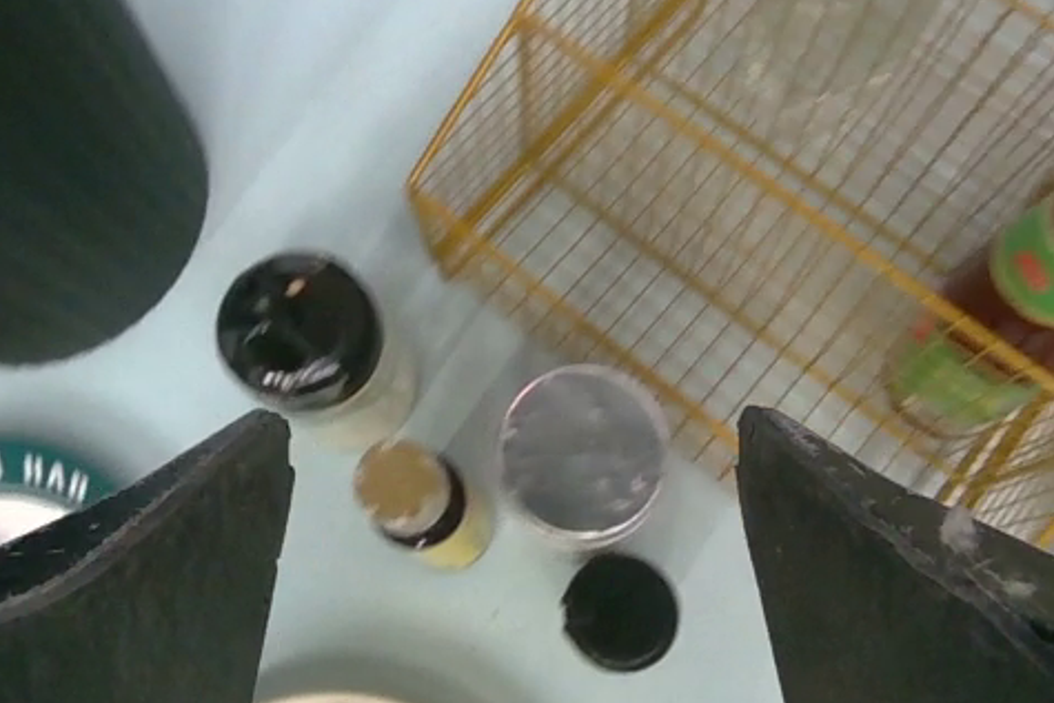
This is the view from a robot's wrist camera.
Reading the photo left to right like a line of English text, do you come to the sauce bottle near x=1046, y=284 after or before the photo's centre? after
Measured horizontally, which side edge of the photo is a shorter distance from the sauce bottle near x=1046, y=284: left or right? right
